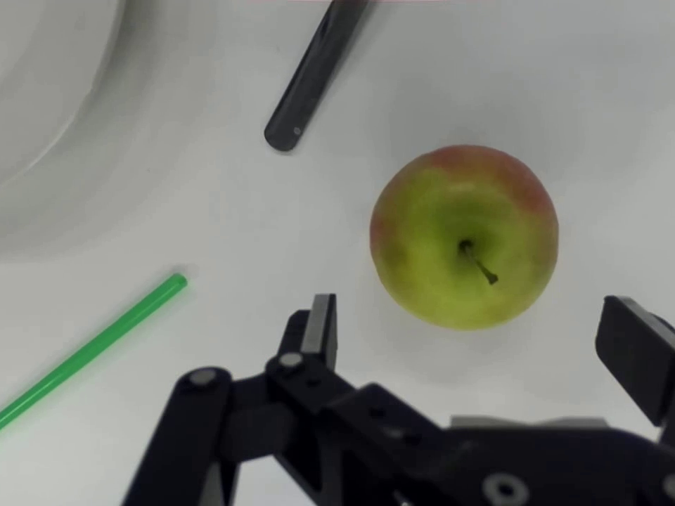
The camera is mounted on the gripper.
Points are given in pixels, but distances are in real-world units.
1. Between the spot at pixel column 421, row 35 and the spot at pixel column 272, row 22, how far is it? No need to be exact. Write numbers in words.
Sixty-five millimetres.
2. So which is further, the spot at pixel column 505, row 173 or the spot at pixel column 616, row 241?
The spot at pixel column 616, row 241.
3. Guess how far the spot at pixel column 12, row 105 is from the lens. No need to be exact. Write numbers in words.
Two hundred twenty-three millimetres.
